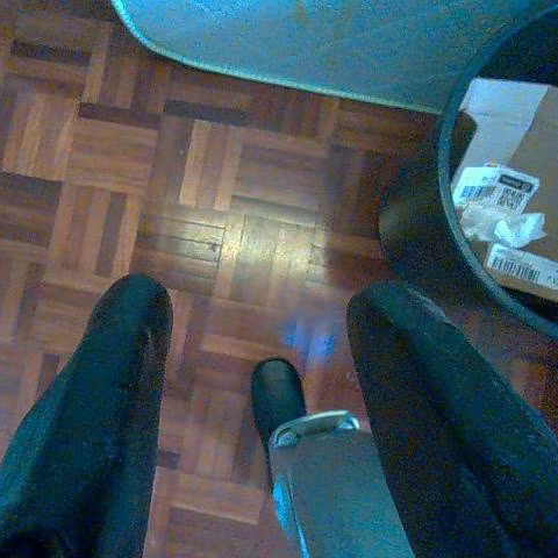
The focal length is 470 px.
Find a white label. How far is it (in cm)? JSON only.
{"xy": [526, 266], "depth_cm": 47.9}
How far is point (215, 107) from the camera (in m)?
0.682
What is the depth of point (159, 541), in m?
0.666
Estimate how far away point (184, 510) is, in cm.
66.6
